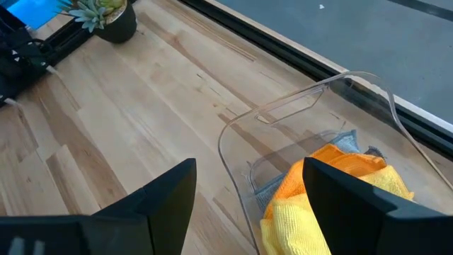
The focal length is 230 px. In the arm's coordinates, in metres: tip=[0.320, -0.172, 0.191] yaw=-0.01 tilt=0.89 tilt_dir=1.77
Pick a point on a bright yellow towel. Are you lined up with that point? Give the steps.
Bright yellow towel: at (294, 227)
Going straight down, the gripper lands at: (273, 208)
Error right in the picture ≈ 0.016 m
Error up in the picture ≈ -0.016 m
Picture right, in the arm's axes = (cos(yaw), sin(yaw)) = (cos(-0.01), sin(-0.01)) = (1.000, -0.010)
Picture up, in the arm's axes = (-sin(yaw), cos(yaw)) = (0.010, 1.000)
Move = error right · picture right + error up · picture up = 0.016 · (1.000, -0.010) + (-0.016) · (0.010, 1.000) = (0.016, -0.016) m
New position = tip + move = (0.320, -0.172) + (0.016, -0.016) = (0.336, -0.188) m
Distance to move = √(0.016² + (-0.016)²) = 0.023 m
Lined up (within 0.02 m)? 0.023 ≥ 0.02, so no
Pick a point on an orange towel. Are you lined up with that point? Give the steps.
Orange towel: at (350, 163)
Going straight down, the gripper lands at: (273, 208)
Error right in the picture ≈ 0.082 m
Error up in the picture ≈ 0.048 m
Picture right, in the arm's axes = (cos(yaw), sin(yaw)) = (cos(-0.01), sin(-0.01)) = (1.000, -0.010)
Picture up, in the arm's axes = (-sin(yaw), cos(yaw)) = (0.010, 1.000)
Move = error right · picture right + error up · picture up = 0.082 · (1.000, -0.010) + 0.048 · (0.010, 1.000) = (0.082, 0.047) m
New position = tip + move = (0.320, -0.172) + (0.082, 0.047) = (0.402, -0.125) m
Distance to move = √(0.082² + 0.047²) = 0.095 m
Lined up (within 0.02 m)? 0.095 ≥ 0.02, so no
